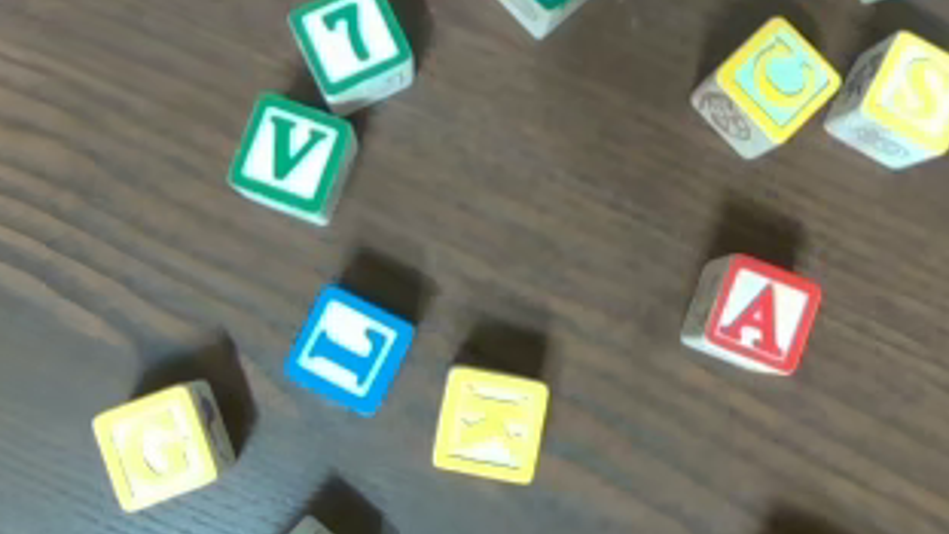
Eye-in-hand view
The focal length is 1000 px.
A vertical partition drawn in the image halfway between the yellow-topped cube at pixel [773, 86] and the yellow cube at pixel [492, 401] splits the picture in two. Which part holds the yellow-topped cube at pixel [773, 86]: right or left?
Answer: right
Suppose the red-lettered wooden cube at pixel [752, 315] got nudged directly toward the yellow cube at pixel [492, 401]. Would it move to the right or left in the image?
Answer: left
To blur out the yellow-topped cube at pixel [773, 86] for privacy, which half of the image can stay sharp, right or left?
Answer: left
